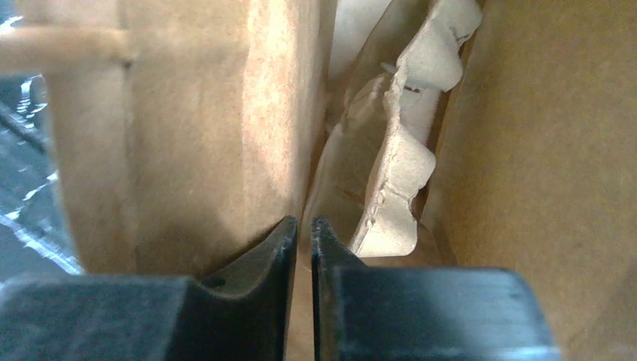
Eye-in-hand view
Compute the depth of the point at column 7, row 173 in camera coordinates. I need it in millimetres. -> About 281 millimetres.
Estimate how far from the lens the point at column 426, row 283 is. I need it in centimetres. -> Roughly 3.3 centimetres from the viewpoint.
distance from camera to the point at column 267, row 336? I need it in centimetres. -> Depth: 7.6 centimetres.
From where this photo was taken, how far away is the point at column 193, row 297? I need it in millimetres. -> The depth is 38 millimetres.
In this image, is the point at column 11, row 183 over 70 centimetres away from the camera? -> no
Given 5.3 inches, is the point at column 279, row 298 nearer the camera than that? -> yes
